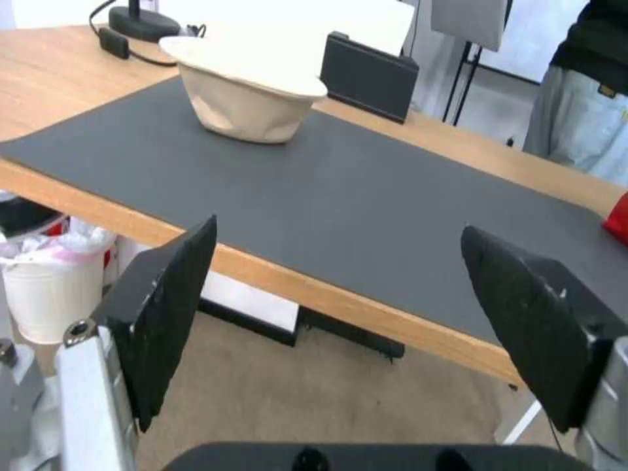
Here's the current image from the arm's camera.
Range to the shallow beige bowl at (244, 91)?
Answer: The depth is 37.2 centimeters.
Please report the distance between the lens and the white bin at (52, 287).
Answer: About 88.0 centimeters.
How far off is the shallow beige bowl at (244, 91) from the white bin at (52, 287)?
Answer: Around 86.0 centimeters.
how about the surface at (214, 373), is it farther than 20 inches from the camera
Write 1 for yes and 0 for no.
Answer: 1
